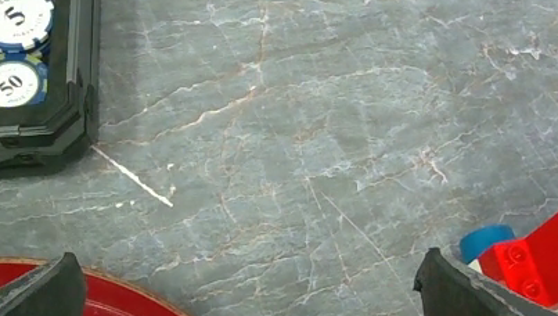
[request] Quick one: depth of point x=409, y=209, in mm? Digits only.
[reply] 325
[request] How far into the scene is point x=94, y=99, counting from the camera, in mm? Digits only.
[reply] 324
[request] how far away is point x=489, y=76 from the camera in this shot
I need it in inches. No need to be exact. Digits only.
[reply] 15
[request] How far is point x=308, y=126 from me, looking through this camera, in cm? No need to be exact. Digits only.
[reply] 34
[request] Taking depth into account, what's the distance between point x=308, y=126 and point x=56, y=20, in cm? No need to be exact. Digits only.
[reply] 15
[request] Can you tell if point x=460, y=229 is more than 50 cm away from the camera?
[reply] no
